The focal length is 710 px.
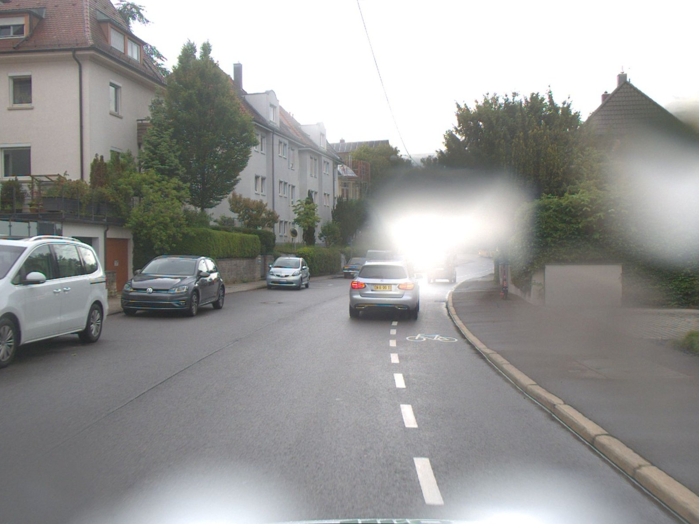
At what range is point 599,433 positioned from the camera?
5.99 m

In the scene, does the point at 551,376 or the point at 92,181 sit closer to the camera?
the point at 551,376

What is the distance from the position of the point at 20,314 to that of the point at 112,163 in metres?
23.0

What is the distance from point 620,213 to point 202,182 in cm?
2139

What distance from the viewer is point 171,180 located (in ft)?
104

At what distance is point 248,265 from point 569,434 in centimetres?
3208

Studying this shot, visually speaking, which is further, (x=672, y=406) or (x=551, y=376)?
(x=551, y=376)

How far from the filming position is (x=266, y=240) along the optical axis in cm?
4168

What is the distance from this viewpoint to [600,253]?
841 inches

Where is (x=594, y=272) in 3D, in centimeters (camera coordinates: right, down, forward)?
(747, 29, 2136)

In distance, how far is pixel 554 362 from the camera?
9.68 metres

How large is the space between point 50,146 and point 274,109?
77.4 ft

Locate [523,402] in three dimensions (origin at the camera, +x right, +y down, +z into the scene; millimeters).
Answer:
(1879, 1447, 7619)

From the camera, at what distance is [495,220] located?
3205 centimetres

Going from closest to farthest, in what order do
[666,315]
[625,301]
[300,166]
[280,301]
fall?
1. [666,315]
2. [625,301]
3. [280,301]
4. [300,166]

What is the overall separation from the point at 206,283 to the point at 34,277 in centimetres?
868

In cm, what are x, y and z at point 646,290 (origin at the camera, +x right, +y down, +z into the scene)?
(899, 83, 2125)

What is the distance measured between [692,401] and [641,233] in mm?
15390

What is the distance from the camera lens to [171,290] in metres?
17.1

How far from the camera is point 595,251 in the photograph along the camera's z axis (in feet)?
70.0

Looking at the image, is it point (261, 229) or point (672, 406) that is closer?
point (672, 406)

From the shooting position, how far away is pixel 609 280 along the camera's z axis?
20.7 m

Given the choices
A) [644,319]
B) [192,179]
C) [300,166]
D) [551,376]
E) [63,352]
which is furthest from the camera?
[300,166]
